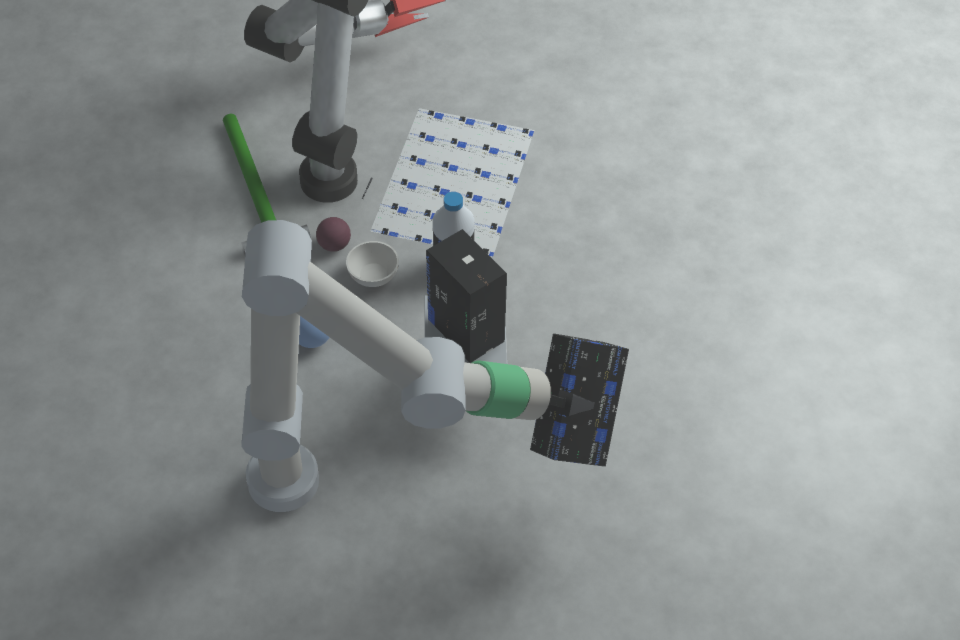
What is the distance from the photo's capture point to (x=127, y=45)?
279.9 cm

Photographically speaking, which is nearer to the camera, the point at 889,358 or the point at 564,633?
the point at 564,633

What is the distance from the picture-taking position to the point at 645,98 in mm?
2728

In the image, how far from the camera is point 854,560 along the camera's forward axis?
217.0 centimetres

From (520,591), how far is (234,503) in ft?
1.43

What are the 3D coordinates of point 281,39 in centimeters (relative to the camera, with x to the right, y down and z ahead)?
(-32.9, -46.5, 253.6)

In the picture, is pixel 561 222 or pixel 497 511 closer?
pixel 497 511

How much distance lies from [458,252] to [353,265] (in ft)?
1.17

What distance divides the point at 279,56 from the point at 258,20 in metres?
0.07

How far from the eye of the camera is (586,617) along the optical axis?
6.932 feet

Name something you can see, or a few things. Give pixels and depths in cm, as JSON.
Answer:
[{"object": "box", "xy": [587, 381], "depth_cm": 205.8}]

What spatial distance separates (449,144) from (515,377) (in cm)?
78.4

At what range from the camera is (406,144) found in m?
2.65

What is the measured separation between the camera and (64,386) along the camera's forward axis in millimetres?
2339

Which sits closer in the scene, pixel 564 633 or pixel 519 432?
pixel 564 633

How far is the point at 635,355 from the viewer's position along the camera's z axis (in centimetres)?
238.5

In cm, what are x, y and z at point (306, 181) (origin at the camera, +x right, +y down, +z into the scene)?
(-29.0, -23.1, 255.3)

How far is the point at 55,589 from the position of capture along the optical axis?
2131 millimetres
